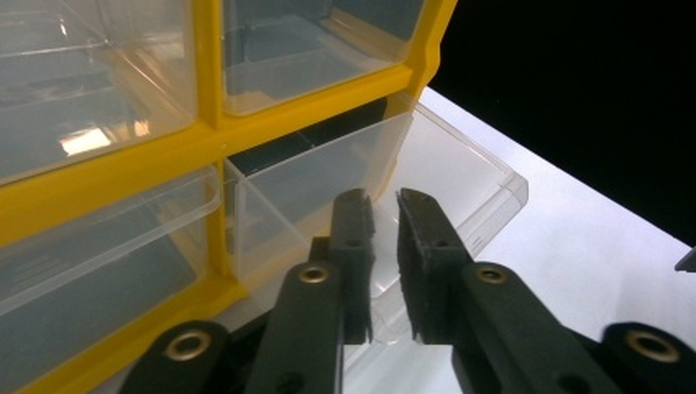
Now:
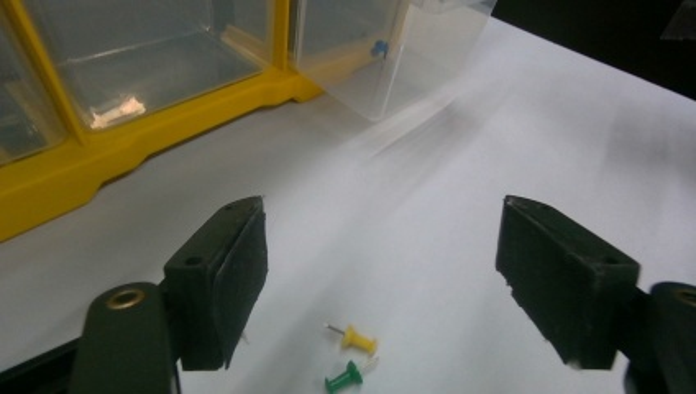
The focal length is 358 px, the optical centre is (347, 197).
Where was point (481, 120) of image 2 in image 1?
hidden
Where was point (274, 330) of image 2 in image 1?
out of view
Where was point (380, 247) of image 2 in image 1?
out of view
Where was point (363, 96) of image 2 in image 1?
hidden
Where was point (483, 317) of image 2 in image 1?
out of view
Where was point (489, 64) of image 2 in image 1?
hidden
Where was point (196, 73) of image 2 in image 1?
[91, 325]
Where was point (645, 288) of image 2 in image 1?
out of view
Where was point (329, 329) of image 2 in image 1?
out of view
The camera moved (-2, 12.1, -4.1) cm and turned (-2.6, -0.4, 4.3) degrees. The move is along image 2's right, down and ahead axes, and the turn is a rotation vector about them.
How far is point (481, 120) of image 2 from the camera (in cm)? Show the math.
In image 1: hidden, so can't triangulate
Depth ~ 28.5 cm
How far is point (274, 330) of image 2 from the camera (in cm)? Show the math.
In image 1: out of view, so can't triangulate
Depth ~ 14.6 cm
